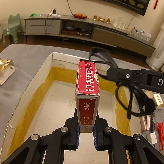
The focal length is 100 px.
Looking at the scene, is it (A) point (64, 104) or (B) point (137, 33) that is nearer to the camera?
(A) point (64, 104)

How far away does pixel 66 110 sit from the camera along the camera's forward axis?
269mm

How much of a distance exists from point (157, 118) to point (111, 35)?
1.283 meters

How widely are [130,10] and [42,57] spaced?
170.5 cm

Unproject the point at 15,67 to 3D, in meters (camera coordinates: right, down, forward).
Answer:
(-0.293, -0.066, 0.350)

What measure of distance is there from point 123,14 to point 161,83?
180.1 centimetres

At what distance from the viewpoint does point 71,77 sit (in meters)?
0.299

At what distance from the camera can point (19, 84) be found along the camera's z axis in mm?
300

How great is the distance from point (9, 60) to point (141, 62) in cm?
191.8

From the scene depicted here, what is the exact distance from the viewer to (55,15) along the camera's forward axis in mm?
1164

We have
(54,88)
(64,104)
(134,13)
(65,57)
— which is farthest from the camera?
(134,13)

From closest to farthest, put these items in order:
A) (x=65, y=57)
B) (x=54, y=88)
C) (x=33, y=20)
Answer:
(x=65, y=57) → (x=54, y=88) → (x=33, y=20)

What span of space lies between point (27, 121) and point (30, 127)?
0.032 m

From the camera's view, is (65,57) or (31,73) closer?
(65,57)

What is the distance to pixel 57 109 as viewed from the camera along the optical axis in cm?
26.4

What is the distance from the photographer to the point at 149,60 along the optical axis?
1.524m

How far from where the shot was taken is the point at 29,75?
336mm

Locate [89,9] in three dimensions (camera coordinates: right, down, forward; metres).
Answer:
(0.112, -1.196, 1.279)

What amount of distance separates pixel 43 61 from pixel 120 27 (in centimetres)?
146.1

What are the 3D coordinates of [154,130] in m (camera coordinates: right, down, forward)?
(0.257, 0.170, 0.242)

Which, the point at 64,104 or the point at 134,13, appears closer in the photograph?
the point at 64,104

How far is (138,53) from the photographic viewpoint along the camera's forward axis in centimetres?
142.1

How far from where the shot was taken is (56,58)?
0.835 ft
